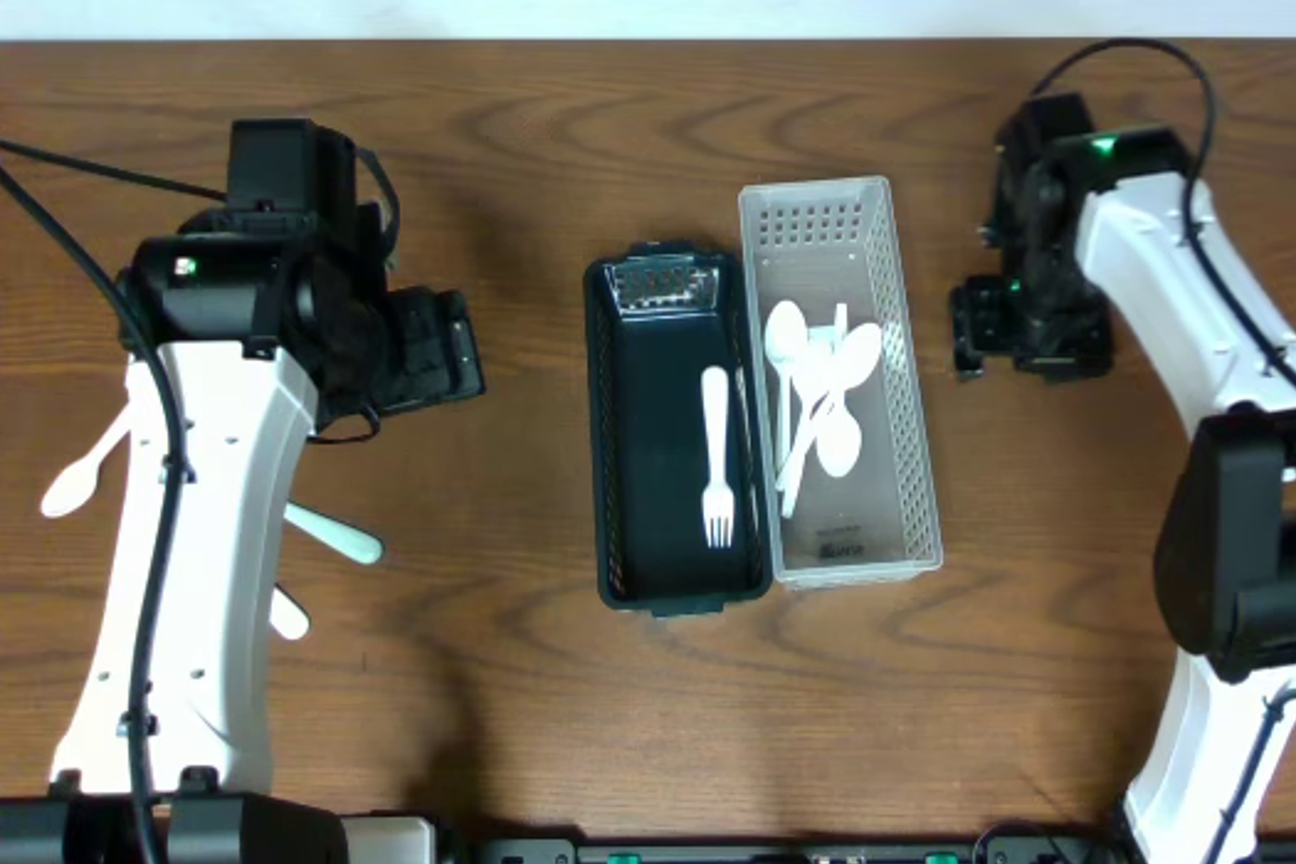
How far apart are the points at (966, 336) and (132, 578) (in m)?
0.582
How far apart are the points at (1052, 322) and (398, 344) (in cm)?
42.5
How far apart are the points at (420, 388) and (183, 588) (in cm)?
24.7
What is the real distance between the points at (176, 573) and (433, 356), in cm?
25.2
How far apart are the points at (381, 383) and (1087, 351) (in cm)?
48.1
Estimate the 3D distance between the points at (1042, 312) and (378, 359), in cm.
42.8
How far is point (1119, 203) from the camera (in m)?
0.609
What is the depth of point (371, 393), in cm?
63.5
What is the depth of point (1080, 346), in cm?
79.9
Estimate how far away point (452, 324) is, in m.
0.673
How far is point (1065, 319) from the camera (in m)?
0.756
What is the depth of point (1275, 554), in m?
0.502
